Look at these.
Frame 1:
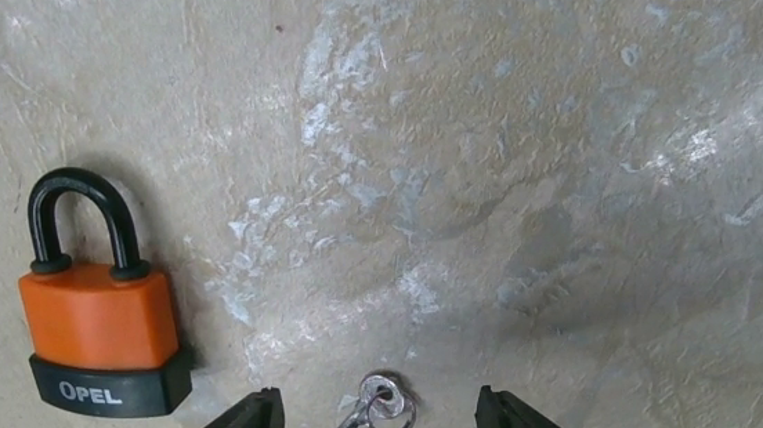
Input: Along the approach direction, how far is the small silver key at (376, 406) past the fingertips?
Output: ~1.8 cm
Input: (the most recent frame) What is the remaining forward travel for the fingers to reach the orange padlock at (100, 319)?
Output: ~2.5 cm
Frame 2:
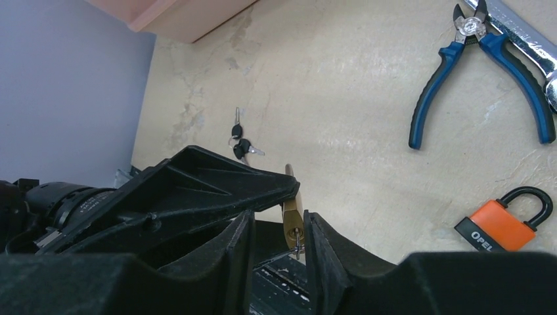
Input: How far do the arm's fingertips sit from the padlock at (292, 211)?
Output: ~1.4 cm
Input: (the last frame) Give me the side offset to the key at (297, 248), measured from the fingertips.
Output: right 1.0 cm
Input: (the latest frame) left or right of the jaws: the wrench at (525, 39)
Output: right
